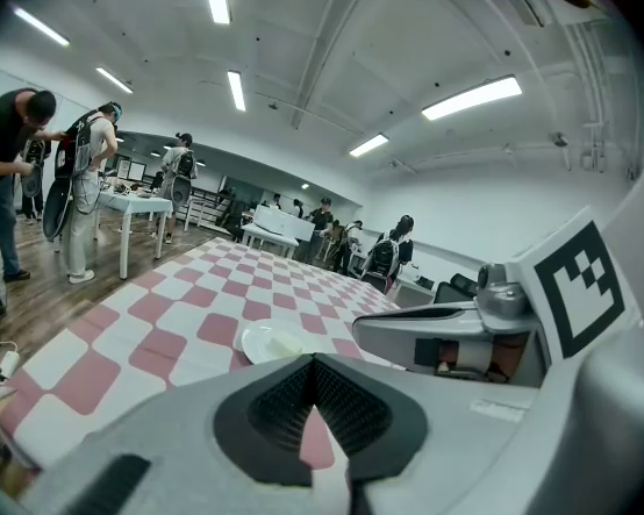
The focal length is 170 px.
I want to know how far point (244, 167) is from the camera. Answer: About 453 cm.
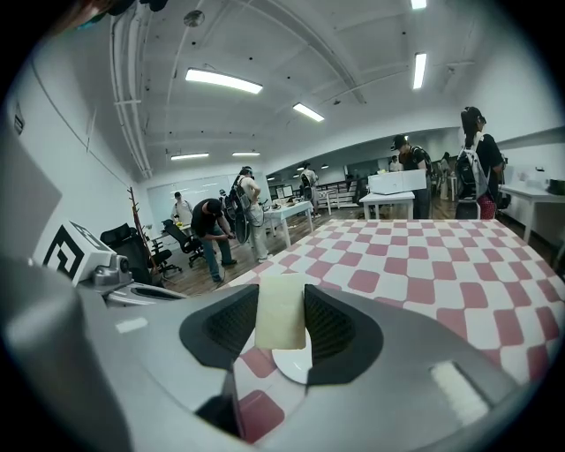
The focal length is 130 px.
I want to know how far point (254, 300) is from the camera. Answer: About 9 cm.
